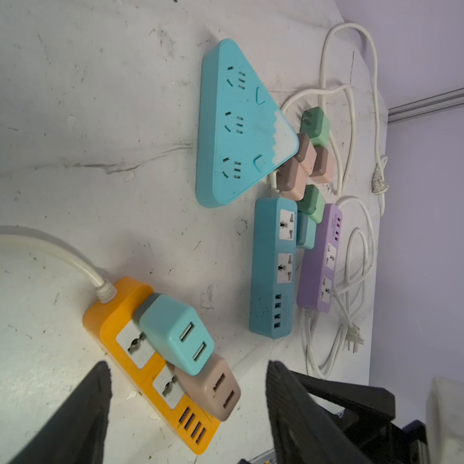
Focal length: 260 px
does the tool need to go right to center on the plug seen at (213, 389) Yes.
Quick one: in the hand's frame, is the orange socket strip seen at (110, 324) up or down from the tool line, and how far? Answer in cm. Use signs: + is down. 4.6
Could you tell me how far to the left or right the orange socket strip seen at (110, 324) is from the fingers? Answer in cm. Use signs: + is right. -5.4
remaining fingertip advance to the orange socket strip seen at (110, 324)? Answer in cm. 7.0
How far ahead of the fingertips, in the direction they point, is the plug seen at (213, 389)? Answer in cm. 5.4
